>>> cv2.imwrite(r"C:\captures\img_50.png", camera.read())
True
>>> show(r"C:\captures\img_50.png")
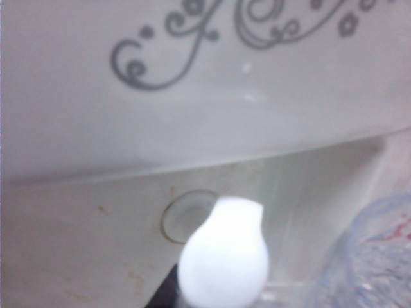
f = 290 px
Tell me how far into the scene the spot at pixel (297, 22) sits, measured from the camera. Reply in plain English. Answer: From the lens, the spot at pixel (297, 22) is about 7.3 cm away.
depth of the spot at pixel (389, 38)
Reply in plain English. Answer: The z-distance from the camera to the spot at pixel (389, 38) is 8.5 cm.
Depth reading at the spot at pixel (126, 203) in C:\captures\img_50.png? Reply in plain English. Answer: The spot at pixel (126, 203) in C:\captures\img_50.png sits 12.5 cm from the camera.
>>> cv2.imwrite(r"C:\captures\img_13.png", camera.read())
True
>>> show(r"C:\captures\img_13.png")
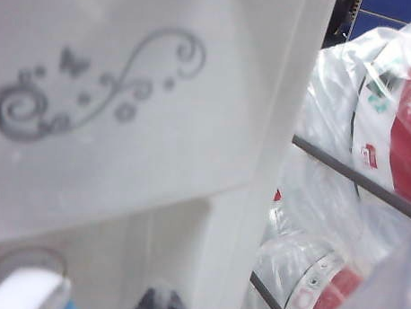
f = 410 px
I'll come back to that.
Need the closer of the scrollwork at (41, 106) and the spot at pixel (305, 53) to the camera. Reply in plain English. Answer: Checking the scrollwork at (41, 106) against the spot at pixel (305, 53), the one with less depth is the scrollwork at (41, 106).
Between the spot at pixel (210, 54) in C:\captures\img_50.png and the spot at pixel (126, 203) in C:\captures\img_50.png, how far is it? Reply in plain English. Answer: The distance from the spot at pixel (126, 203) in C:\captures\img_50.png to the spot at pixel (210, 54) in C:\captures\img_50.png is 8.0 cm.
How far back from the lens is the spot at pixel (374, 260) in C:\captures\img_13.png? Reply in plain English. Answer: The spot at pixel (374, 260) in C:\captures\img_13.png sits 39.0 cm from the camera.
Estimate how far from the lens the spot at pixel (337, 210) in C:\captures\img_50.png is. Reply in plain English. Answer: The distance from the camera to the spot at pixel (337, 210) in C:\captures\img_50.png is 13.5 cm.
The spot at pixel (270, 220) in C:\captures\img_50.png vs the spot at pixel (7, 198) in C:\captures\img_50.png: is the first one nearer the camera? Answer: no
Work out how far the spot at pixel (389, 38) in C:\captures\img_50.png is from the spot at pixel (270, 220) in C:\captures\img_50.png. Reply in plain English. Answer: A string stretched from the spot at pixel (389, 38) in C:\captures\img_50.png to the spot at pixel (270, 220) in C:\captures\img_50.png would measure 10.4 cm.
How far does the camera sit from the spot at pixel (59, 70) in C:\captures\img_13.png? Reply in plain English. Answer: The distance from the camera to the spot at pixel (59, 70) in C:\captures\img_13.png comes out to 10.3 cm.
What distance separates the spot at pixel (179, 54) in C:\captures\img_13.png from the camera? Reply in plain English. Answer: The scene depth at the spot at pixel (179, 54) in C:\captures\img_13.png is 11.6 cm.
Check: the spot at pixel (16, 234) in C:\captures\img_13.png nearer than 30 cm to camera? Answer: yes
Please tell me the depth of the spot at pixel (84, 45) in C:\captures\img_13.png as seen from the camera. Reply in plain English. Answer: Along the camera's viewing axis, the spot at pixel (84, 45) in C:\captures\img_13.png is 10.3 cm out.
